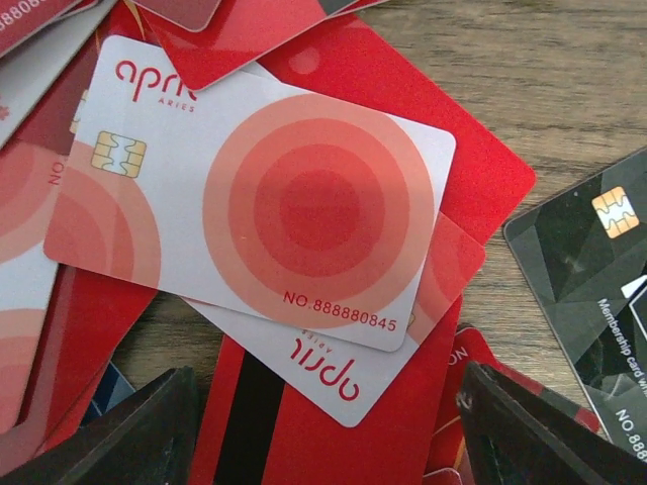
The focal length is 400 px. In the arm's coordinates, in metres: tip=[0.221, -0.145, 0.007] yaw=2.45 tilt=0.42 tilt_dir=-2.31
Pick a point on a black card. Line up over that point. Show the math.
Black card: pixel (578, 247)
Going straight down, the gripper lands at: (330, 390)
Error right in the image: about 0.061 m
Error up in the image: about 0.034 m
Image right, in the arm's axes = (cos(yaw), sin(yaw)) = (cos(2.45), sin(2.45)) = (-0.770, 0.638)
Image up, in the arm's axes = (-sin(yaw), cos(yaw)) = (-0.638, -0.770)
Move = error right * image right + error up * image up = 0.061 * (-0.770, 0.638) + 0.034 * (-0.638, -0.770) = (-0.069, 0.013) m
Goal = tip + move = (0.221, -0.145) + (-0.069, 0.013) = (0.152, -0.132) m
Length of the move = sqrt((-0.069)^2 + 0.013^2) = 0.070 m
Lined up already (within 0.02 m)? 0.070 >= 0.02, so no
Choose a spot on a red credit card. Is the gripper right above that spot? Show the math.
Red credit card: pixel (23, 17)
Going straight down, the gripper lands at: (330, 390)
Error right in the image: about -0.067 m
Error up in the image: about 0.086 m
Image right, in the arm's axes = (cos(yaw), sin(yaw)) = (cos(2.45), sin(2.45)) = (-0.770, 0.638)
Image up, in the arm's axes = (-sin(yaw), cos(yaw)) = (-0.638, -0.770)
Move = error right * image right + error up * image up = -0.067 * (-0.770, 0.638) + 0.086 * (-0.638, -0.770) = (-0.003, -0.109) m
Goal = tip + move = (0.221, -0.145) + (-0.003, -0.109) = (0.218, -0.254) m
Length of the move = sqrt((-0.003)^2 + (-0.109)^2) = 0.109 m
Lined up (within 0.02 m)? 0.109 >= 0.02, so no
